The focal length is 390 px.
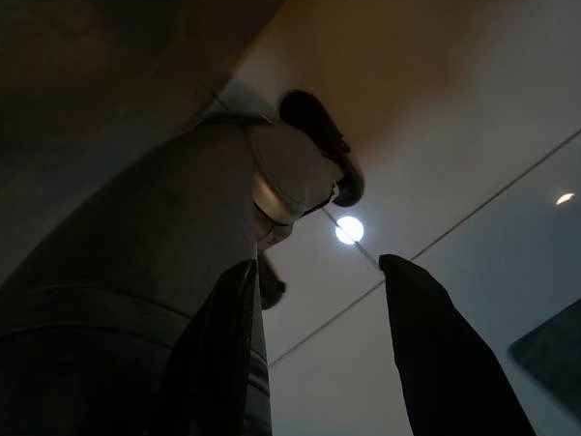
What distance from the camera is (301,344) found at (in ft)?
2.288

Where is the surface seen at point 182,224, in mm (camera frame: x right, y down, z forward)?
(-41, 2, 147)

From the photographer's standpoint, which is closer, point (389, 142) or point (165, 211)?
point (165, 211)

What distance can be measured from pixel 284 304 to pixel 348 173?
0.249 m

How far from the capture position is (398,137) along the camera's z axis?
1.882ft

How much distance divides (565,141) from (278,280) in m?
0.472

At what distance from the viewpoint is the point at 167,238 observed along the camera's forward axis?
138 mm

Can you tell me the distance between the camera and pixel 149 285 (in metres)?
0.119

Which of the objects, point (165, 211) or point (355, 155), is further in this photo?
point (355, 155)

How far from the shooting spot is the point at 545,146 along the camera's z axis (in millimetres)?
544

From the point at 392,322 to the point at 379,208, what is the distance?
1.690ft

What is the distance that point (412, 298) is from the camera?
9.1 centimetres

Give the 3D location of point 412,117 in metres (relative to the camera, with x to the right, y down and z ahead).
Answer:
(0.176, -0.146, 0.564)

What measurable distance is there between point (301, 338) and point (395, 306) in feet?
2.010

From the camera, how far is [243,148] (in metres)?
0.269

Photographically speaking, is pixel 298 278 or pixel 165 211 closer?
pixel 165 211

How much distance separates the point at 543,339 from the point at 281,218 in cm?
54.3

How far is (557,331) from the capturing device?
60.1cm

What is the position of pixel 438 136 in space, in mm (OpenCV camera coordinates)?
(215, -118, 566)

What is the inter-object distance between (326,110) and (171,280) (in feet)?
1.609

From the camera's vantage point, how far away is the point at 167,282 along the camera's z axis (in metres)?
0.123
